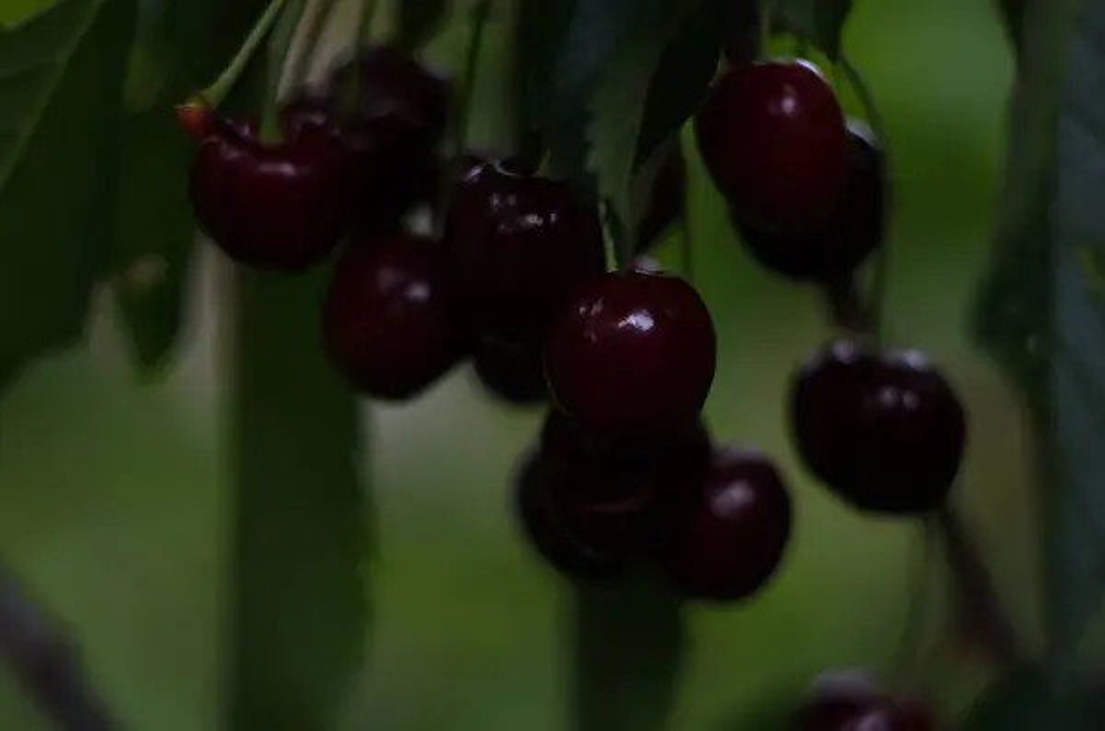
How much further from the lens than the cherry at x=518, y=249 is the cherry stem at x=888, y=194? 5.4 centimetres
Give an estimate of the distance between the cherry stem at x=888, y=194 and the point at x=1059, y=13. 8.2 centimetres
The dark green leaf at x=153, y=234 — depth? 38.5 centimetres
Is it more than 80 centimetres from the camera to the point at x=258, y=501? No
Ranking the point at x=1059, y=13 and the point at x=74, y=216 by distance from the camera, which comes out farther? The point at x=74, y=216
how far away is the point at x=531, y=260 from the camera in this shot 32.4 centimetres
